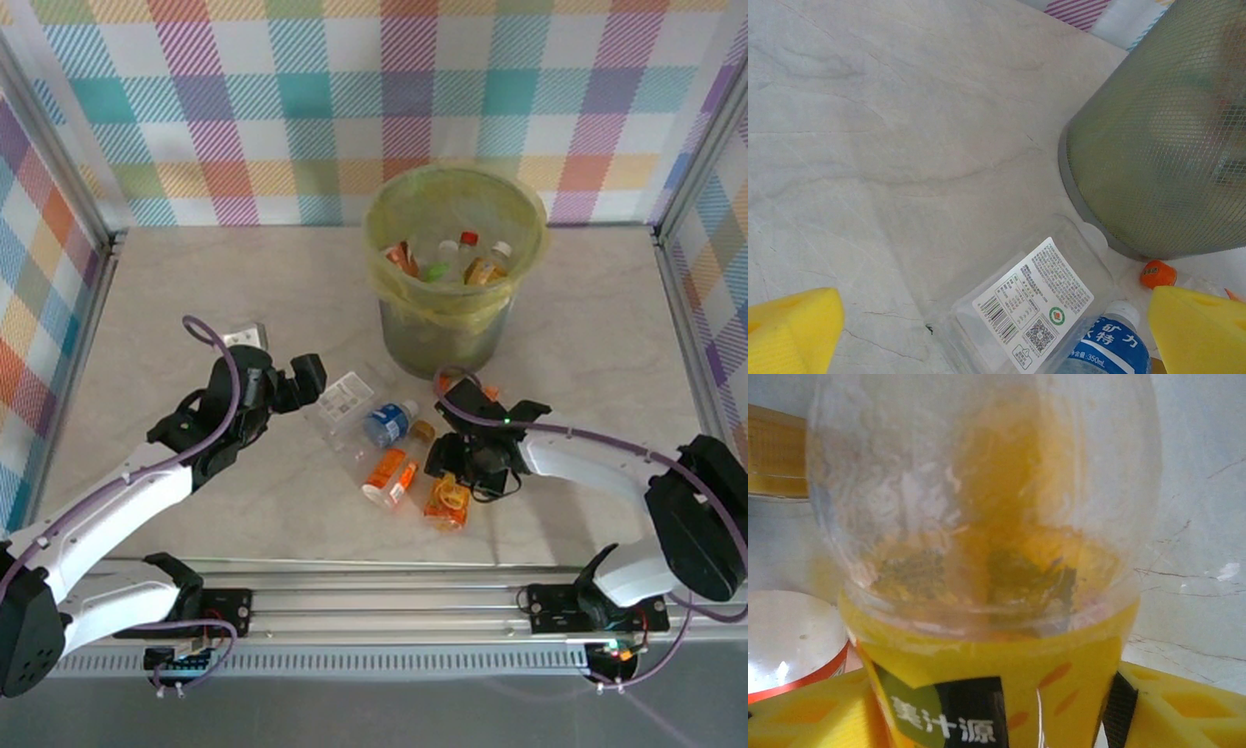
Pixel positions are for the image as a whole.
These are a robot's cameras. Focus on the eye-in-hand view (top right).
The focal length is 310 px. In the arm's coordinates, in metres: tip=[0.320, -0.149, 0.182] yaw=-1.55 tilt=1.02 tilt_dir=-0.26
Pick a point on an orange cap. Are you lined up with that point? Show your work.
Orange cap: at (1157, 272)
Going straight down, the gripper lands at: (902, 335)
Error right in the picture ≈ 0.241 m
Error up in the picture ≈ 0.060 m
Picture right, in the arm's axes = (cos(yaw), sin(yaw)) = (cos(-1.55), sin(-1.55)) = (0.021, -1.000)
Picture up, in the arm's axes = (-sin(yaw), cos(yaw)) = (1.000, 0.021)
Move = error right × picture right + error up × picture up = 0.241 × (0.021, -1.000) + 0.060 × (1.000, 0.021) = (0.065, -0.240) m
New position = tip + move = (0.320, -0.149) + (0.065, -0.240) = (0.385, -0.389) m
Length of the move = √(0.065² + (-0.240)²) = 0.249 m
Lined up (within 0.02 m)? 0.249 ≥ 0.02, so no
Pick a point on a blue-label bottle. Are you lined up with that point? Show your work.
Blue-label bottle: at (1113, 343)
Going straight down, the gripper lands at: (902, 335)
Error right in the picture ≈ 0.144 m
Error up in the picture ≈ -0.005 m
Picture right, in the arm's axes = (cos(yaw), sin(yaw)) = (cos(-1.55), sin(-1.55)) = (0.021, -1.000)
Picture up, in the arm's axes = (-sin(yaw), cos(yaw)) = (1.000, 0.021)
Move = error right × picture right + error up × picture up = 0.144 × (0.021, -1.000) + (-0.005) × (1.000, 0.021) = (-0.002, -0.144) m
New position = tip + move = (0.320, -0.149) + (-0.002, -0.144) = (0.318, -0.293) m
Length of the move = √((-0.002)² + (-0.144)²) = 0.144 m
Lined up (within 0.02 m)? 0.144 ≥ 0.02, so no
